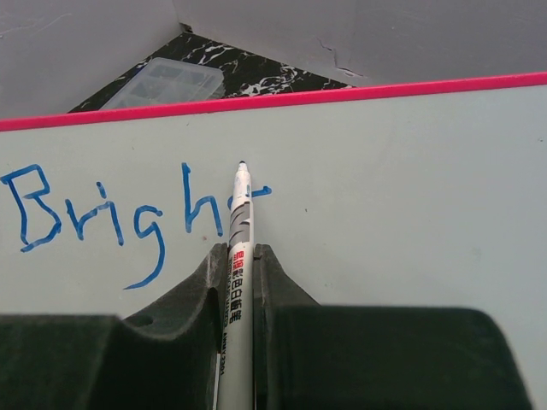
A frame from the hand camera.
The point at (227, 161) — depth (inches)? 7.3
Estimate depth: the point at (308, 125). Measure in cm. 18.1
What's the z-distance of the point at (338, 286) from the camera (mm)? 204
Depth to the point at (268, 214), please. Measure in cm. 19.4
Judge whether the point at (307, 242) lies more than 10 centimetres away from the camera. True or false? true
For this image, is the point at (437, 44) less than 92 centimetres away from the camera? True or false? true
